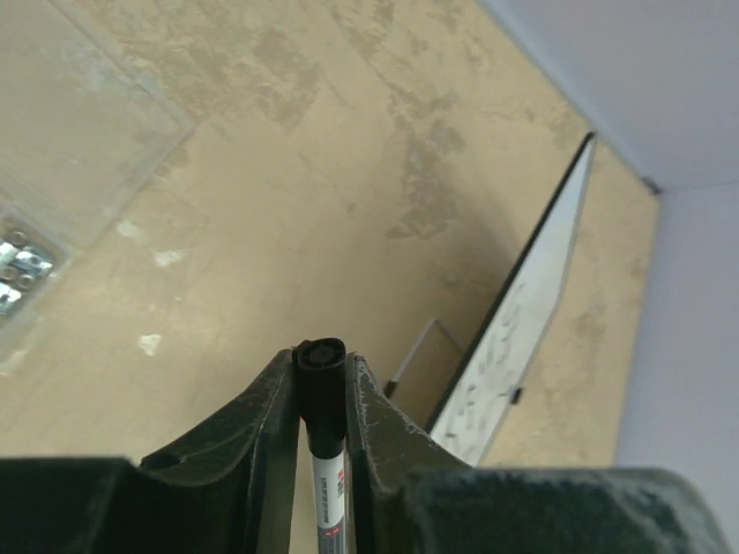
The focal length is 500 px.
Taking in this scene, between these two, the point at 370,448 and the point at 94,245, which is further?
the point at 94,245

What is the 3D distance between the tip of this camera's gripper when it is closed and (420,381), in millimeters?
434

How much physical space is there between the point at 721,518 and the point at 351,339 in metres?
0.619

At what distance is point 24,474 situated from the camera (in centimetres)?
3.4

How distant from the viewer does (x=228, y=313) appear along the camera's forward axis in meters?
0.426

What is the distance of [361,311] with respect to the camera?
0.515m

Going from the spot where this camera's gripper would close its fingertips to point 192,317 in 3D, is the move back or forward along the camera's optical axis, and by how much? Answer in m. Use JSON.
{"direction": "forward", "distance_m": 0.260}

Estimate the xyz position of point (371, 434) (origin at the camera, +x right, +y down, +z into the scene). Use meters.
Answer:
(0.000, 0.028, 0.087)

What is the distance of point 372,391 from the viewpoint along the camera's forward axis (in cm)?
11.0

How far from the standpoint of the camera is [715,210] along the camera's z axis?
88.6 centimetres

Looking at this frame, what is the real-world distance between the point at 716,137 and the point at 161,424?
2.872 ft

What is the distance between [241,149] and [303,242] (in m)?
0.102

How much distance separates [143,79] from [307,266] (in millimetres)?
209

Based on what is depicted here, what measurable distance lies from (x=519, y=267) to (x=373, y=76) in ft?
0.913

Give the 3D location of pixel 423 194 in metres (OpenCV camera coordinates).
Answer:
(0.060, -0.094, 0.572)

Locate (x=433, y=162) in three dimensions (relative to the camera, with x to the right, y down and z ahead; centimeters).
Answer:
(7.4, -13.3, 58.1)

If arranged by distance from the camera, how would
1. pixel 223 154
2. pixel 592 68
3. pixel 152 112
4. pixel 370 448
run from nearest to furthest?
pixel 370 448, pixel 152 112, pixel 223 154, pixel 592 68

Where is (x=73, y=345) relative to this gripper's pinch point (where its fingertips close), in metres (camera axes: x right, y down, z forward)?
(-0.203, 0.025, 0.205)

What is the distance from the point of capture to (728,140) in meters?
0.783

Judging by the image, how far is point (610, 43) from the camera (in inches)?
26.57

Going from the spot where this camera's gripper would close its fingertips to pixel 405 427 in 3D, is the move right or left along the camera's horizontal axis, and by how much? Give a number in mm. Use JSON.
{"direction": "right", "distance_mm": 21}

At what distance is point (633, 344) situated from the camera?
2.881ft

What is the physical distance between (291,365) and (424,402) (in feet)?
1.525

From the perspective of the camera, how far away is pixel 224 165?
42.6 cm

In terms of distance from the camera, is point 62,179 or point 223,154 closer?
point 62,179

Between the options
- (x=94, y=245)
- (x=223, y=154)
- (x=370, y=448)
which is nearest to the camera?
(x=370, y=448)

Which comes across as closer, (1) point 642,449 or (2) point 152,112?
(2) point 152,112
